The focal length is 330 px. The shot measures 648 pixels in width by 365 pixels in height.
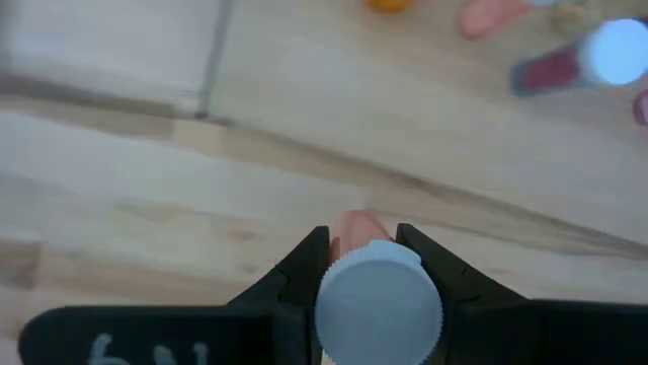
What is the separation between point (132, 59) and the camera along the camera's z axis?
22.5 centimetres

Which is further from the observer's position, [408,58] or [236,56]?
[236,56]

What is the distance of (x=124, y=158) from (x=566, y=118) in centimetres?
29.6

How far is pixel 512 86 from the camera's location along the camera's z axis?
19.9 centimetres

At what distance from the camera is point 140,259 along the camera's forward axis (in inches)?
9.69

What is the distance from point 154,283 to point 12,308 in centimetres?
10.5

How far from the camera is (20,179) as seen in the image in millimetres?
232

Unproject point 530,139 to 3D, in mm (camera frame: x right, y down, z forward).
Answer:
(124, -27, 201)

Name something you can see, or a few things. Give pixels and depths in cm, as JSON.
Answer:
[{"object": "white cap", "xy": [380, 305], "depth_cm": 6.7}]

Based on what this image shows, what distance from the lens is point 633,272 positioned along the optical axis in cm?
27.2

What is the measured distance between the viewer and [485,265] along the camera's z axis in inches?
10.38

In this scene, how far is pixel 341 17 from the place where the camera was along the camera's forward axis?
18.5 centimetres

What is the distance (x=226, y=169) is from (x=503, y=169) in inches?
7.33

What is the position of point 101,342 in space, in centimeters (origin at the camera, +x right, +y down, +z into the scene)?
(-2.5, 1.8, 3.6)

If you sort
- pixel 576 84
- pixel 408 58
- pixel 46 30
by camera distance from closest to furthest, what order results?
pixel 576 84, pixel 408 58, pixel 46 30

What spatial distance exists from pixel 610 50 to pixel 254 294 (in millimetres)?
175

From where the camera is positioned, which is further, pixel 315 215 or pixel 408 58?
pixel 315 215

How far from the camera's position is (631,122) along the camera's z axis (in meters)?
0.206
